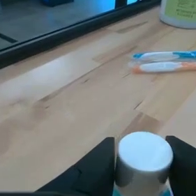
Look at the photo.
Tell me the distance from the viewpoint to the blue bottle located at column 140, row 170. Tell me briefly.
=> Depth: 8.0 cm.
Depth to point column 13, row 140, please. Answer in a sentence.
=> I'd estimate 21.7 cm.
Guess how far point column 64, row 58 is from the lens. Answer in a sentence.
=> The camera is 34.8 cm from point column 64, row 58.
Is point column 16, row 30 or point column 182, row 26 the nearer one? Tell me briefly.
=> Looks like point column 182, row 26.
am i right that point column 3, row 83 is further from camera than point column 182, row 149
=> Yes
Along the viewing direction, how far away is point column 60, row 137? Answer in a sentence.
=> That's 21.8 cm.
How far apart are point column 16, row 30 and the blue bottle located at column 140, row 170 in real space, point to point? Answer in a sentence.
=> I'd say 293.5 cm.
